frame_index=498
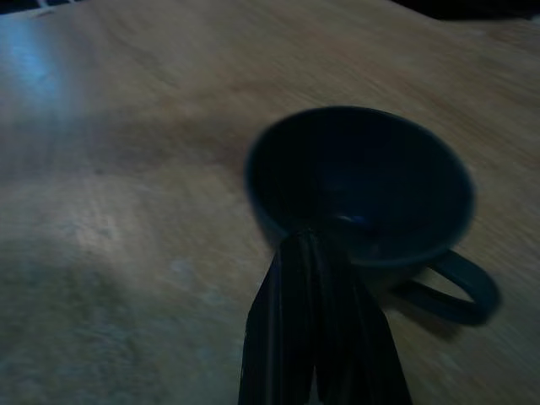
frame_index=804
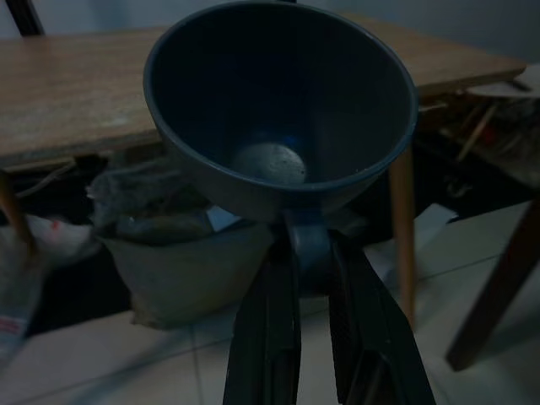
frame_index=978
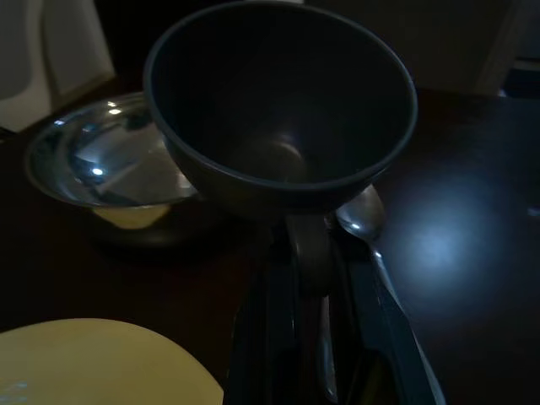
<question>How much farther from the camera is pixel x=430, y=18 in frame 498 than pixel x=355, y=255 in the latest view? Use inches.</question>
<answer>12.3 inches</answer>
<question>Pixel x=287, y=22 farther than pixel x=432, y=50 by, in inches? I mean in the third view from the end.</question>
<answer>2.3 inches</answer>
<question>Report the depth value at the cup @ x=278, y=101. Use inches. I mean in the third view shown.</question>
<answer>6.0 inches</answer>
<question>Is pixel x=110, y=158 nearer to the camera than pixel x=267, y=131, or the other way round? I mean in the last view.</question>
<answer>Pixel x=267, y=131</answer>
